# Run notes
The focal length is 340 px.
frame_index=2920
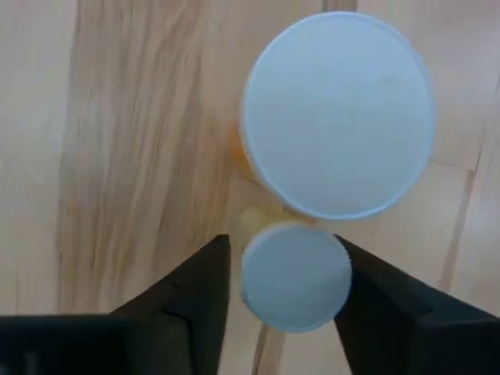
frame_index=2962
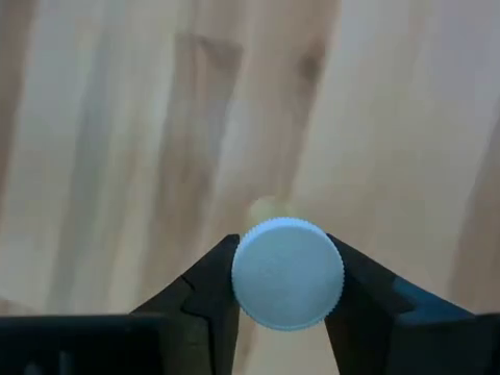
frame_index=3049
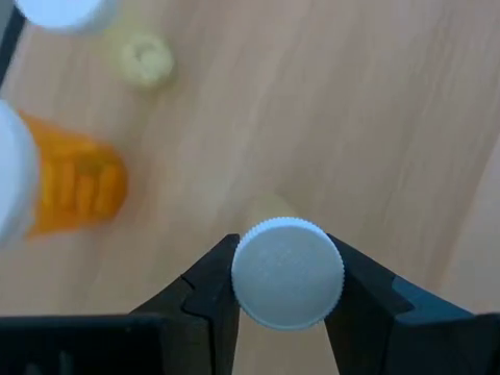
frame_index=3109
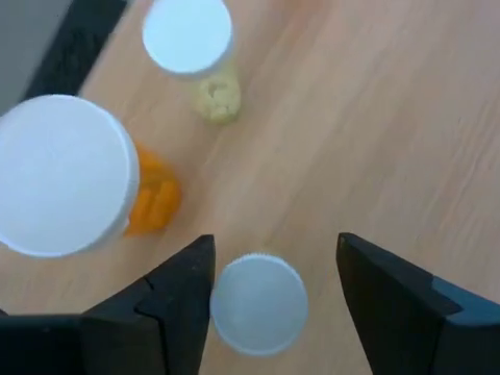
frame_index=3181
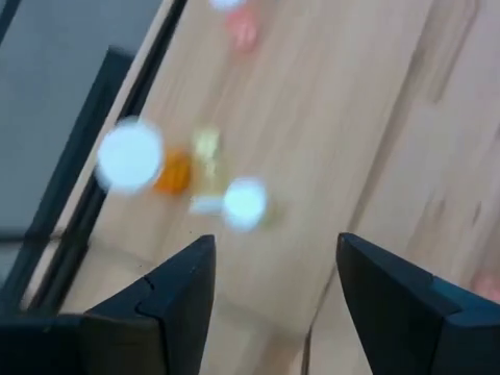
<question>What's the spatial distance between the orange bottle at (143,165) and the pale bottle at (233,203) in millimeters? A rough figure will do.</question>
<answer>64</answer>
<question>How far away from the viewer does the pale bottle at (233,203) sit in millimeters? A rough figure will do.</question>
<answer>204</answer>
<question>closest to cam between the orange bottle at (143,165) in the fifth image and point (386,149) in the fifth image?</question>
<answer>orange bottle at (143,165) in the fifth image</answer>
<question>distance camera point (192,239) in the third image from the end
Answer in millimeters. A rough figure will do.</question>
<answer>143</answer>
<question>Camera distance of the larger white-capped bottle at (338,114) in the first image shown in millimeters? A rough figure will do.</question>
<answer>69</answer>
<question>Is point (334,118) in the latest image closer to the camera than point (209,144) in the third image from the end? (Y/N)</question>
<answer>N.</answer>
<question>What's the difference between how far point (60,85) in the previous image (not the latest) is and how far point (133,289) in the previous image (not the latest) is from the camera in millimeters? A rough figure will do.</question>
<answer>463</answer>
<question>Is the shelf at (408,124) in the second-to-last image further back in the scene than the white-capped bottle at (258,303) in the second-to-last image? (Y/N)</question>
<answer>Y.</answer>
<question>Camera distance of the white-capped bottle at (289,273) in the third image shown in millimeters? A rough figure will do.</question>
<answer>78</answer>
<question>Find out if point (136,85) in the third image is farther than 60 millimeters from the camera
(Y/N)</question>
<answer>Y.</answer>
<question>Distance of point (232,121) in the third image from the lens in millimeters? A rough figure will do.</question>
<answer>142</answer>
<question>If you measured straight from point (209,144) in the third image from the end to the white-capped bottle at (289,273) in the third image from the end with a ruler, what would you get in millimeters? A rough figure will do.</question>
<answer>80</answer>
